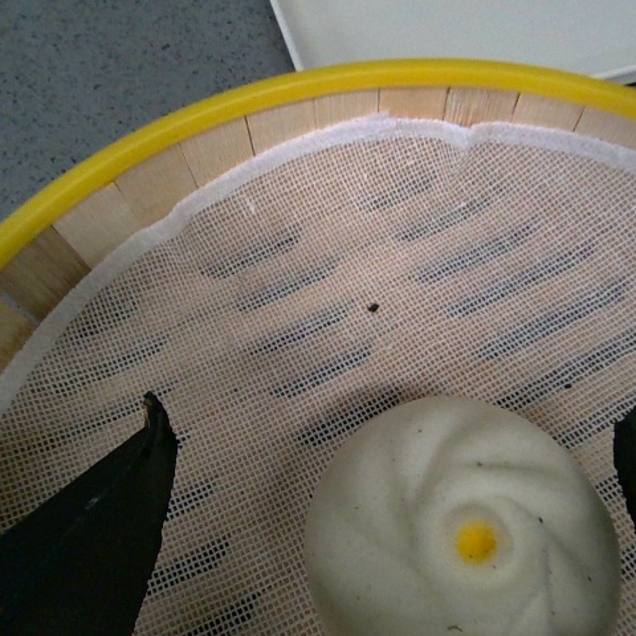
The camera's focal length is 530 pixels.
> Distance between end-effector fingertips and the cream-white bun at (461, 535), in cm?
Close to 2.6 centimetres.
